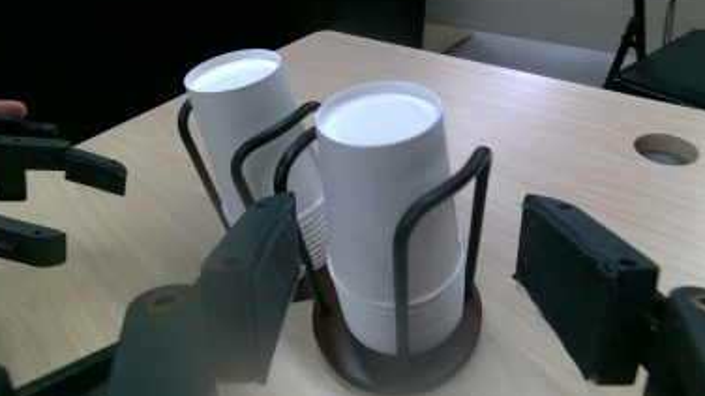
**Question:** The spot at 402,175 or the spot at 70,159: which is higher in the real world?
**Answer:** The spot at 402,175

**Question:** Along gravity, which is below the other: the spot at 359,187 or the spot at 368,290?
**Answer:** The spot at 368,290

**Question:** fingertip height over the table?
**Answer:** 15.7 centimeters

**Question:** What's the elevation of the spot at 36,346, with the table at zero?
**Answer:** 0.0 centimeters

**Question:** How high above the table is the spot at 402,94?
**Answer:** 14.6 centimeters

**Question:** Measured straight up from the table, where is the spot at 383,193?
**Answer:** 12.8 centimeters

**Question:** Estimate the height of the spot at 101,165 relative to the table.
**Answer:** 9.8 centimeters

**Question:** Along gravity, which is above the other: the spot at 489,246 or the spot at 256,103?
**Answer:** The spot at 256,103

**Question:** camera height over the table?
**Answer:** 23.6 centimeters

